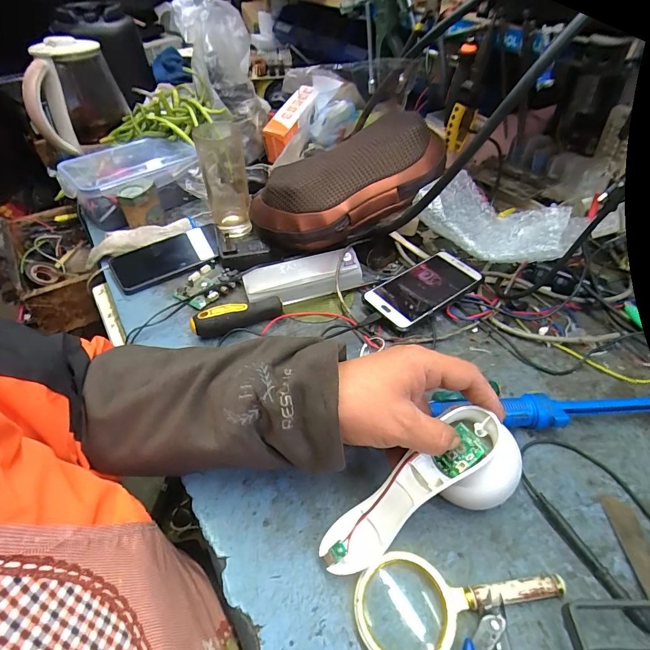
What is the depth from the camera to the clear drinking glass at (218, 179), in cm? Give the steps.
Opposite edges: (213, 121), (242, 237)
True span across the view ≈ 20.1 cm
Span in the image = √((242 − 213)² + (237 − 121)²) = 120 px
Focal length ≈ 380 px
Depth = focal length × true span ÷ span in the image = 380 × 20.1 ÷ 120 = 63.7 cm
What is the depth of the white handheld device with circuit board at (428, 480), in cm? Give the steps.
Opposite edges: (336, 575), (496, 416)
True span across the view ≈ 17.4 cm
Span in the image = √((496 − 336)² + (575 − 416)²) = 226 px
Depth = focal length × true span ÷ span in the image = 380 × 17.4 ÷ 226 = 29.3 cm
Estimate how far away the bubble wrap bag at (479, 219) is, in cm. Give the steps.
Opposite edges: (430, 203), (567, 250)
True span across the view ≈ 17.8 cm
Span in the image = √((567 − 430)² + (250 − 203)²) = 145 px
Depth = focal length × true span ÷ span in the image = 380 × 17.8 ÷ 145 = 46.6 cm
